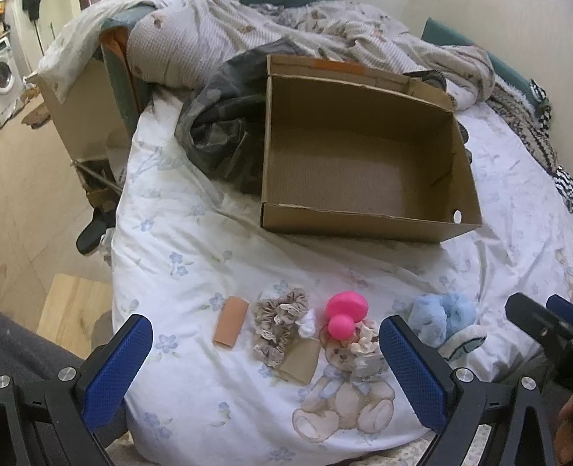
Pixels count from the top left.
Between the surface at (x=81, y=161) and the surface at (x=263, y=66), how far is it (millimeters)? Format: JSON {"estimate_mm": 836}
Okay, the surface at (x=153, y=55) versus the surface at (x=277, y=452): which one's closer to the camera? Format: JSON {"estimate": "surface at (x=277, y=452)"}
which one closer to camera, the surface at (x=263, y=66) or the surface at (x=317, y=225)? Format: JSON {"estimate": "surface at (x=317, y=225)"}
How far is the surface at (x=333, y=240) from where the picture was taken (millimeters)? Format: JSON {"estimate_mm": 339}
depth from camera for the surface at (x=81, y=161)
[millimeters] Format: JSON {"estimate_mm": 806}
